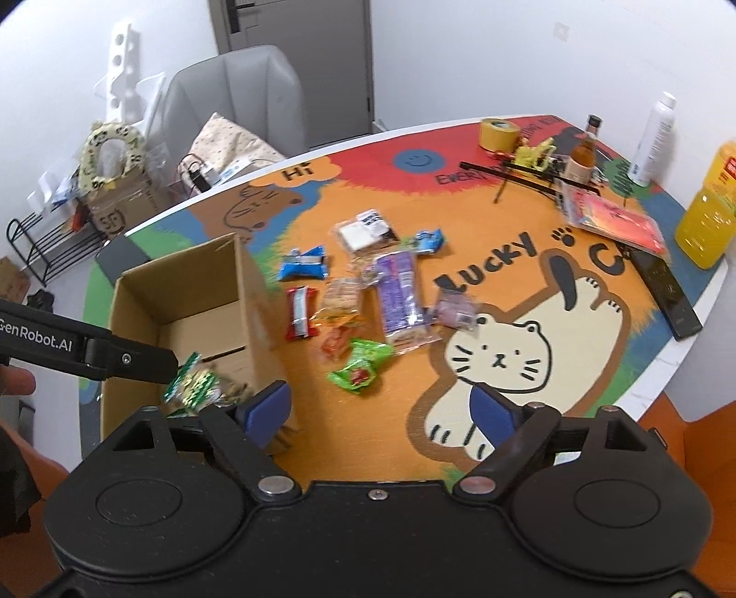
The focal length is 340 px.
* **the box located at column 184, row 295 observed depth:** 35cm
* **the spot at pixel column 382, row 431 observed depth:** 30cm
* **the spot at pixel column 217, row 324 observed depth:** 37cm
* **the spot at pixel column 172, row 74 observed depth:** 125cm
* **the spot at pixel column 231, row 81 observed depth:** 85cm
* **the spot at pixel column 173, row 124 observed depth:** 81cm
